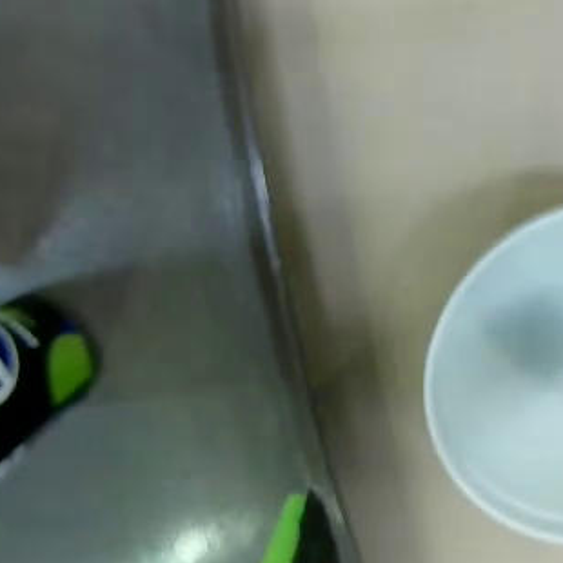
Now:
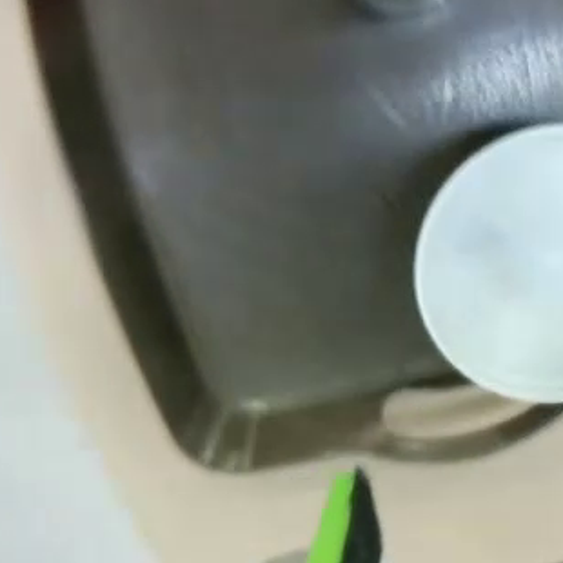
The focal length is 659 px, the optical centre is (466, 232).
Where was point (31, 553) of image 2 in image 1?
out of view
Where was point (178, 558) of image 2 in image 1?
out of view
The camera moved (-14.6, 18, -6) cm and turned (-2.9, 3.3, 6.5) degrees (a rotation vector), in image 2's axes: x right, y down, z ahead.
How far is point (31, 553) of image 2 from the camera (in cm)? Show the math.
Match in image 1: out of view, so can't triangulate
Depth by eye ≈ 34.3 cm
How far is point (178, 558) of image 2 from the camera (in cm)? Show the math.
Match in image 1: out of view, so can't triangulate
Depth by eye ≈ 32.7 cm
